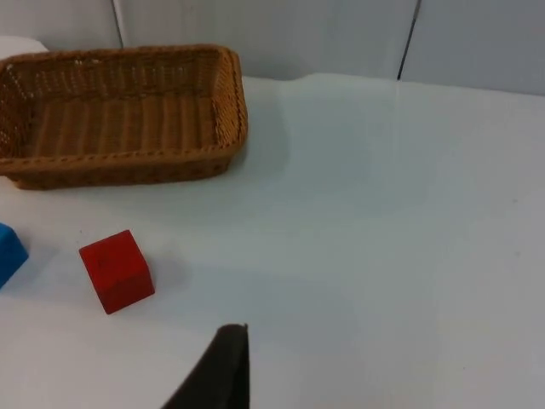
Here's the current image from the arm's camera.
Approaching the blue cube at (x=14, y=255) to sweep it apart from the red cube at (x=114, y=262): come at it from the left or right, in camera terms?
right
After a horizontal flip of the picture, would the red cube at (x=114, y=262) sit further to the right or left than the blue cube at (x=14, y=255)?
left
With sorted(objs, key=lambda o: o.x), would the basket at (x=146, y=114) appear after or before a detection at the image's centre column?
before
